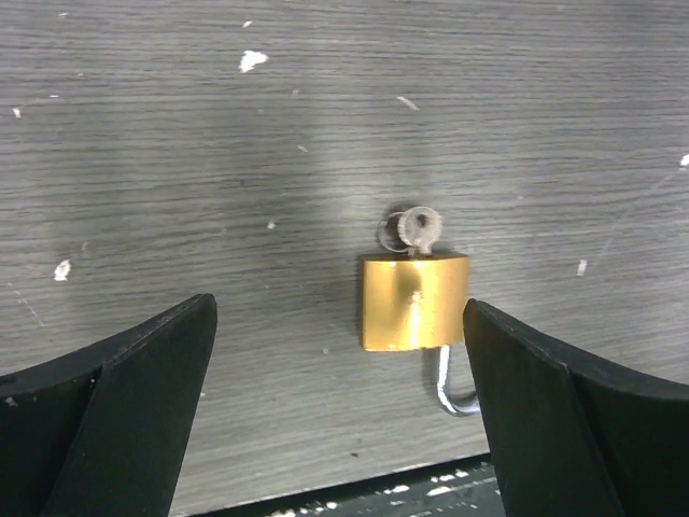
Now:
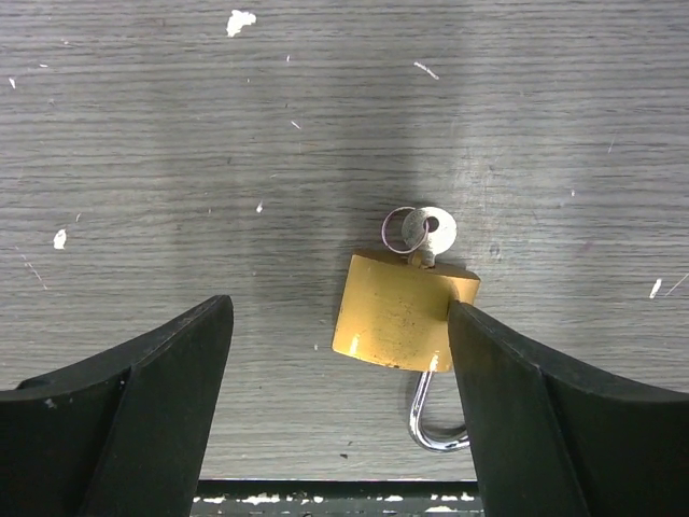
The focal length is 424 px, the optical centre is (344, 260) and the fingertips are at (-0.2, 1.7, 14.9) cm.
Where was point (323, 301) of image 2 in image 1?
[330, 306]
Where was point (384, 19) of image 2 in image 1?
[373, 62]
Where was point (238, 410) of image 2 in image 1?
[252, 427]
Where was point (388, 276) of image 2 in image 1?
[398, 271]
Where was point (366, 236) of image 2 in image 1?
[365, 243]
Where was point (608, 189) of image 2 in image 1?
[543, 192]
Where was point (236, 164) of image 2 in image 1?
[249, 185]
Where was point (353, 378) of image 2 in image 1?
[360, 376]
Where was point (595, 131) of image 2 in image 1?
[531, 149]
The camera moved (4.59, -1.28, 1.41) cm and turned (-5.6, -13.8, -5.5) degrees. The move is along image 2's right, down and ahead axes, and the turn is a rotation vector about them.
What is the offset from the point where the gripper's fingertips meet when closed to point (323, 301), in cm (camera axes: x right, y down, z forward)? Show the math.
Same point in image 1: (330, 306)
Lens distortion: small
Without the rotation = (330, 306) rotated by (5.6, 13.8, 5.5) degrees = (431, 268)
Parallax in x = 431 − 323 = 108 px
Pixels from centre = 431 − 344 = 87 px
Depth = (focal length × move right − pixels from centre × move ahead) / parallax = (424 × 4.59 − 87 × 1.41) / 108 = (1946.16 − 122.67) / 108 = 1823.49 / 108 = 16.9 cm
Right of the camera = (x − centre x) × depth / focal length = (323 − 344) × 16.9 / 424 = -0.8 cm
Down from the camera = (y − centre y) × depth / focal length = (301 − 260) × 16.9 / 424 = 1.6 cm
Offset = (right, down, depth) − fingertips = (-0.8, 1.6, 16.9) − (-0.2, 1.7, 14.9) = (-0.6, -0.1, 2.0) cm
If I closed now, would that point be between the fingertips? maybe
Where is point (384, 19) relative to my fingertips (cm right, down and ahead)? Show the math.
Same point in image 1: (373, 62)
Lens distortion: small
Without the rotation = (373, 62) rotated by (5.6, 13.8, 5.5) degrees = (508, 5)
Parallax in x = 508 − 384 = 124 px
Pixels from centre = 508 − 344 = 164 px
Depth = (focal length × move right − pixels from centre × move ahead) / parallax = (424 × 4.59 − 164 × 1.41) / 124 = (1946.16 − 231.24) / 124 = 1714.92 / 124 = 13.8 cm
Right of the camera = (x − centre x) × depth / focal length = (384 − 344) × 13.8 / 424 = 1.3 cm
Down from the camera = (y − centre y) × depth / focal length = (19 − 260) × 13.8 / 424 = -7.8 cm
Offset = (right, down, depth) − fingertips = (1.3, -7.8, 13.8) − (-0.2, 1.7, 14.9) = (1.5, -9.5, -1.1) cm
If I closed now, would that point be between the fingertips? no
